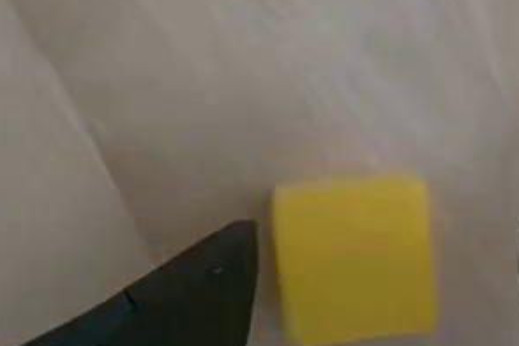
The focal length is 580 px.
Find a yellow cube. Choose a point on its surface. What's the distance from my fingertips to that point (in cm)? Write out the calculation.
Where the fingertips would meet: at (393, 239), depth ≈ 10.9 cm
Yellow cube: at (350, 225), depth ≈ 12.1 cm
Forward = object depth - fingertip depth = 12.1 - 10.9 = 1.2 cm
Right of the fingertips ≈ -0.8 cm
Down from the fingertips ≈ -0.1 cm
Total distance = √(forward² + right² + down²) = √(1.2² + (-0.8)² + (-0.1)²) = 1.4 cm
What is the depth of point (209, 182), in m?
0.13
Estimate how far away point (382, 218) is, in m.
0.12
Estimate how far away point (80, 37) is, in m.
0.13
